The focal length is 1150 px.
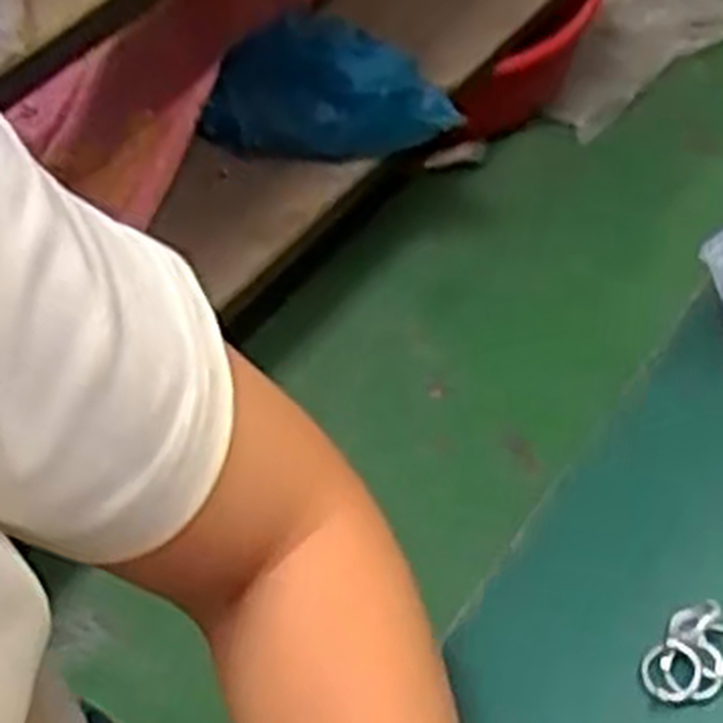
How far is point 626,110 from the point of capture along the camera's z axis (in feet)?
5.306

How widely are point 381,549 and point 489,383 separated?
0.943 metres

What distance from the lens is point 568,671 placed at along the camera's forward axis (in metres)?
0.407

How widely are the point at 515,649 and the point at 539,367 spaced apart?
2.867 feet

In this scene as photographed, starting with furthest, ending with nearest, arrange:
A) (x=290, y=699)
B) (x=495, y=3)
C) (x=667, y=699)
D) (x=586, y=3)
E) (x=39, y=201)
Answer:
(x=495, y=3), (x=586, y=3), (x=667, y=699), (x=290, y=699), (x=39, y=201)

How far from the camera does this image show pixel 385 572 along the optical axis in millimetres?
353

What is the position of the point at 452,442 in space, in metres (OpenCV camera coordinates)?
(0.100, 0.089, 1.251)

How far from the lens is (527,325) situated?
1325 mm

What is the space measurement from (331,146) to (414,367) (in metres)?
0.274

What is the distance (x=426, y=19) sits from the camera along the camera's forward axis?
173.5cm

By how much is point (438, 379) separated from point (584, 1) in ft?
1.604

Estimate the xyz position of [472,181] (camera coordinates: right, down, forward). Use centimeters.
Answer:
(14.6, -23.4, 151.1)

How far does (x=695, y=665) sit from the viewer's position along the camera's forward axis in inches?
15.67

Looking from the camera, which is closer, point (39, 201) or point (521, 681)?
point (39, 201)

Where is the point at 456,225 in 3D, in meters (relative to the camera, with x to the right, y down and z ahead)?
(0.121, -0.171, 1.463)

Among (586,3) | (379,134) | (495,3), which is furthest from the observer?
(495,3)

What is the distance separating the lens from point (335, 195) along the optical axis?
49.11 inches

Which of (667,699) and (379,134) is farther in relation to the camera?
(379,134)

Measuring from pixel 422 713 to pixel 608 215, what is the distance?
3.754 ft

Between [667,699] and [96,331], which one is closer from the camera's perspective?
[96,331]

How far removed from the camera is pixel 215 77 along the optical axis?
1.322m

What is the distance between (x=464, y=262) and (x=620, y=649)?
3.416 feet

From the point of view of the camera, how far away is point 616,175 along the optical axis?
148.0cm
